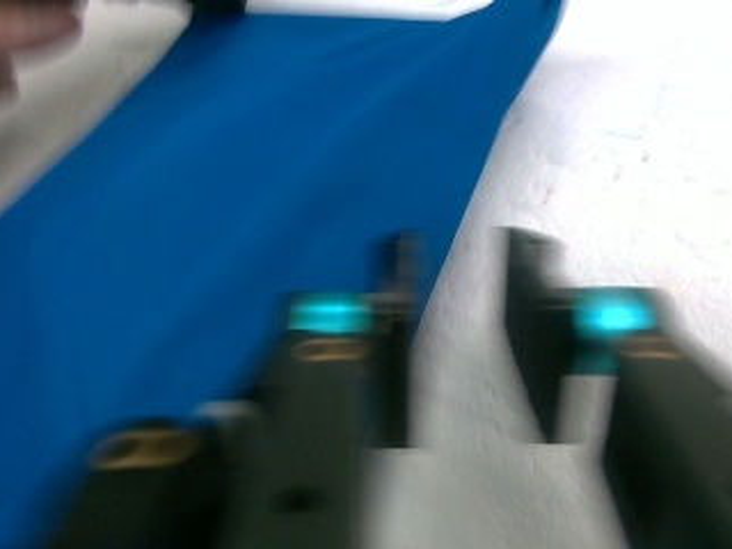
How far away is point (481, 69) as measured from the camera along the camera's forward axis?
0.163 metres

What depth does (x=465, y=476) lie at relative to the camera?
4.50 inches

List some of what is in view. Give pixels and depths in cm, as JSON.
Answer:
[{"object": "cloth", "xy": [211, 181], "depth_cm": 17.7}]

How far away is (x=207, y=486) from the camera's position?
0.058 m

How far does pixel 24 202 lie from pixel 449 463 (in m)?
0.191

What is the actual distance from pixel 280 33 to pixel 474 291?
142 millimetres

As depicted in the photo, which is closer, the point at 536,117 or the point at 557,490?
the point at 557,490

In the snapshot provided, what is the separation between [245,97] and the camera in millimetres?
193

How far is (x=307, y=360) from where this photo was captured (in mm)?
71

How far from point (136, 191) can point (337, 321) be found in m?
0.137

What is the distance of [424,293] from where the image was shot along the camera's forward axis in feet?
0.454

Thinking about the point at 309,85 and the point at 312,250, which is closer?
the point at 312,250

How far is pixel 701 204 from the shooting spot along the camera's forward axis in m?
0.127

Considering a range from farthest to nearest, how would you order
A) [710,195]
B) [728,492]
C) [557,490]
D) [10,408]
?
[10,408], [710,195], [557,490], [728,492]

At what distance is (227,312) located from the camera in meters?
0.142

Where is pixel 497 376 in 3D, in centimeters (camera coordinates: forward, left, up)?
(12.3, -3.3, -2.6)

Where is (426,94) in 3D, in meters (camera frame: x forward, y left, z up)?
(0.164, -0.020, 0.060)

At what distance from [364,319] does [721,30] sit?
6.37 inches
